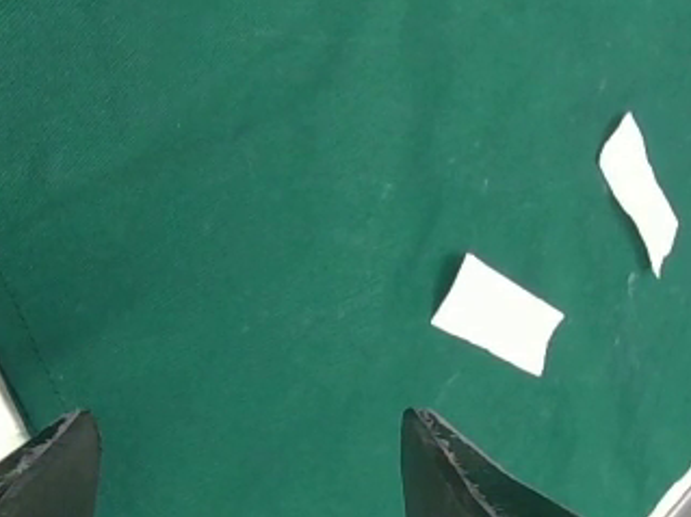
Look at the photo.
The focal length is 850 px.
Input: How do the point at [347, 59] and the point at [559, 295] compare, which is closer to the camera?
Output: The point at [347, 59]
Input: is the point at [321, 223] more distant from the lens than the point at [646, 459]
Output: No
Input: Distance of the point at [581, 390] from the lens, in inches?
Output: 12.8 inches
Input: What is the depth value of the point at [295, 275], in inches?
Output: 8.6 inches
Input: Find the distance between the point at [436, 200] and the camera. In inches, please.
Output: 9.8 inches
